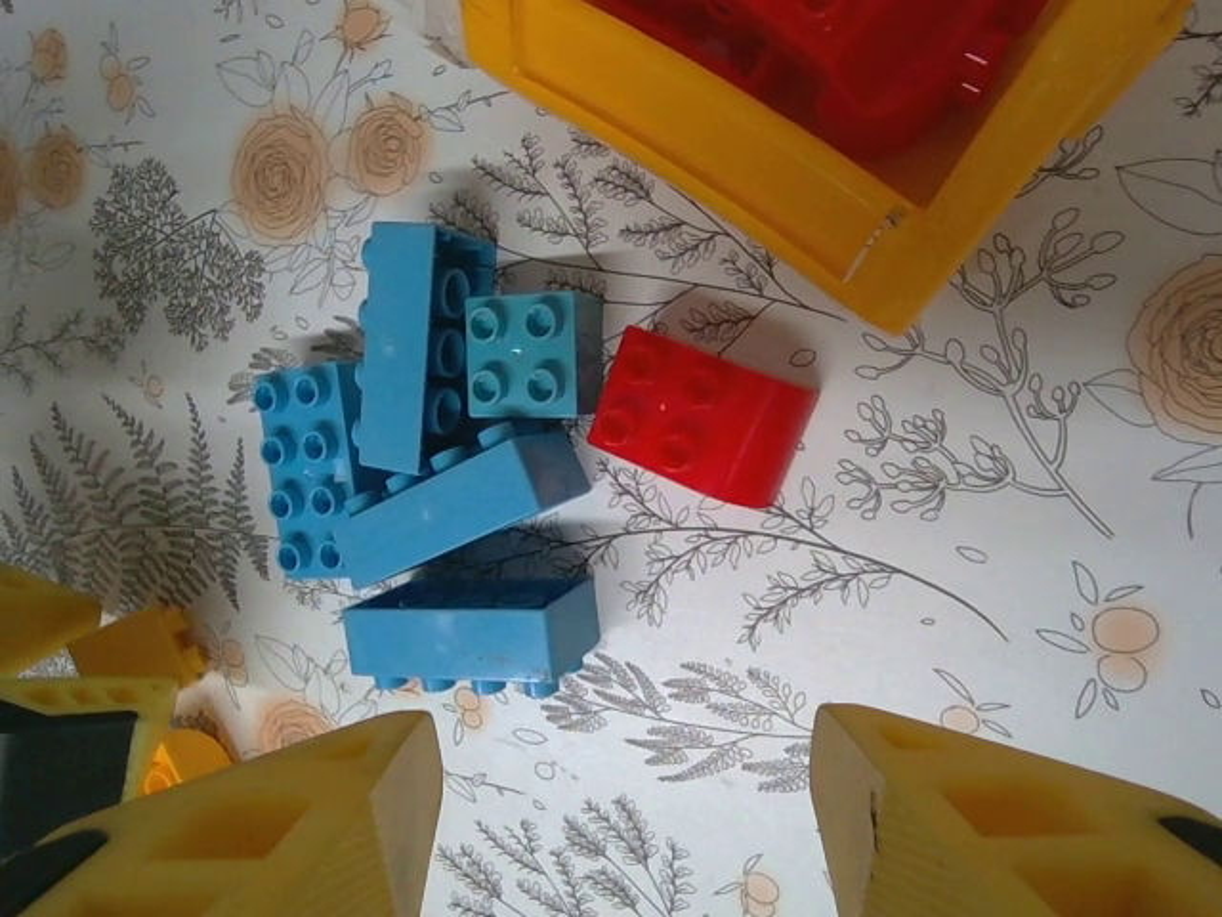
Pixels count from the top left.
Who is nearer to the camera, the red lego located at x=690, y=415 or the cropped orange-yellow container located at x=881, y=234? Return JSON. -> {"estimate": "cropped orange-yellow container"}
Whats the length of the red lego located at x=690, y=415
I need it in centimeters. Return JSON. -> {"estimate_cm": 4.9}
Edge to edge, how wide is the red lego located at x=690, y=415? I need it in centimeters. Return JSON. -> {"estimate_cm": 3.1}
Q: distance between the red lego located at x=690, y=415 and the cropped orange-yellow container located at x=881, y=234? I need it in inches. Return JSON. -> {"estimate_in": 2.4}
